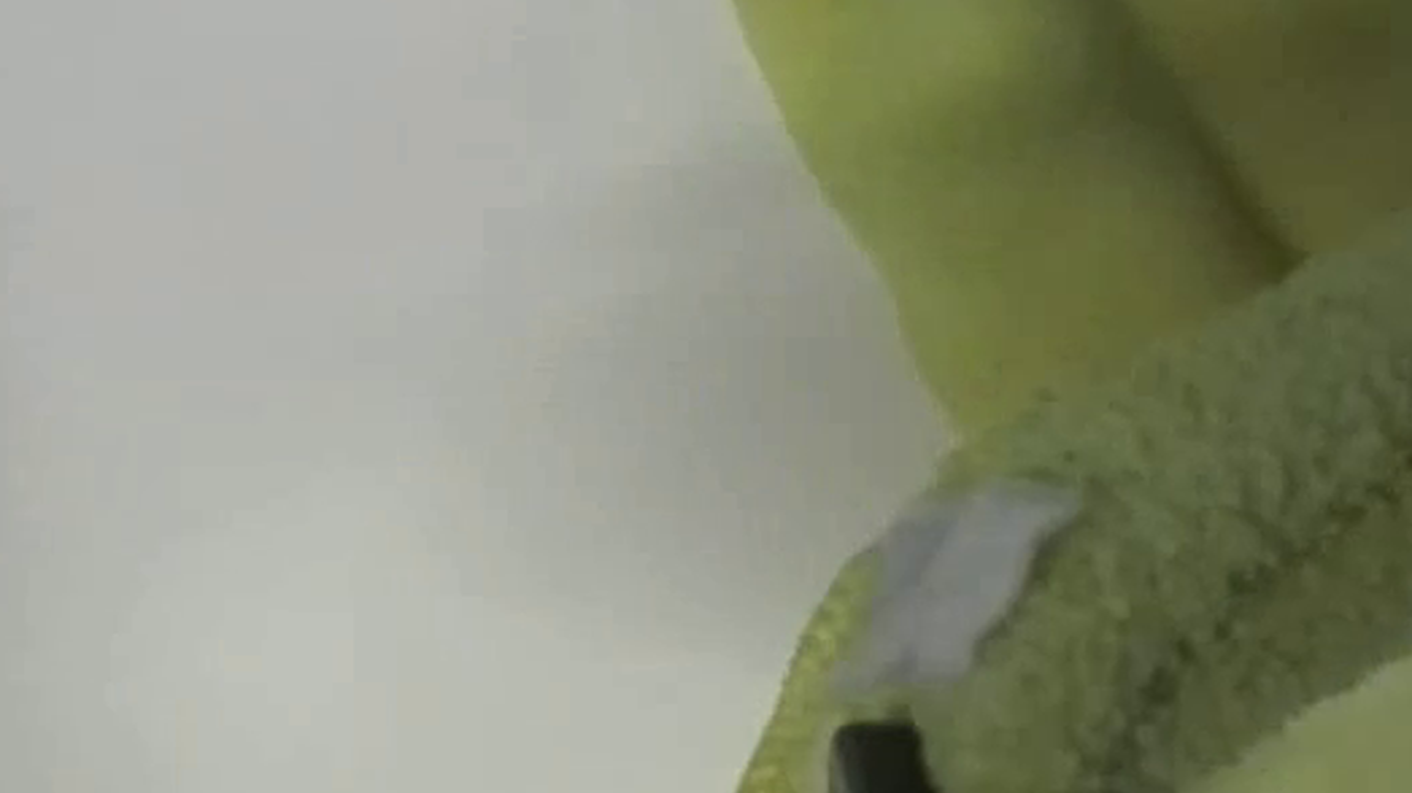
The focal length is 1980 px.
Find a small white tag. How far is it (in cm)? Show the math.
Position in the image: (954, 551)
Edge pixels: (860, 696), (1007, 483)
Apparent size = sqrt((1007 - 860)^2 + (696 - 483)^2) = 259 px
True size ≈ 2.3 cm
Distance from the camera = focal length * true size / apparent size = 1980 * 2.3 / 259 = 17.6 cm
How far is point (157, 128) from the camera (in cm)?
29.6
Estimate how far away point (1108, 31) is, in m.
0.249
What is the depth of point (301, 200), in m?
0.292
